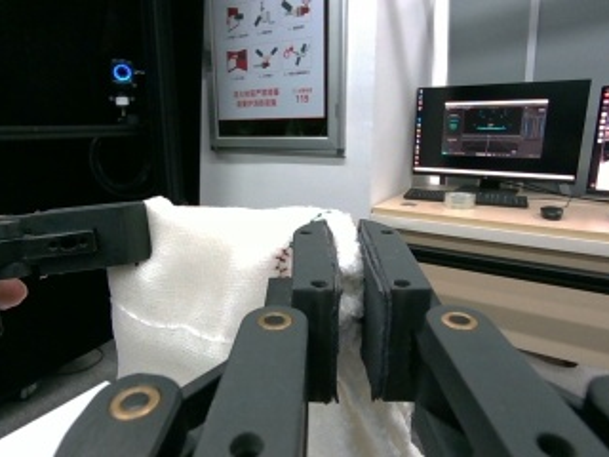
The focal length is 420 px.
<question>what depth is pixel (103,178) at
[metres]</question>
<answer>1.50</answer>
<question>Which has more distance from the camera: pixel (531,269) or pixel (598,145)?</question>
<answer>pixel (598,145)</answer>
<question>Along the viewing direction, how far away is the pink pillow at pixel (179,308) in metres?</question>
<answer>Pink pillow not visible</answer>
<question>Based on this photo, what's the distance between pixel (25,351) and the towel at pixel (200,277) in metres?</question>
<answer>1.69</answer>
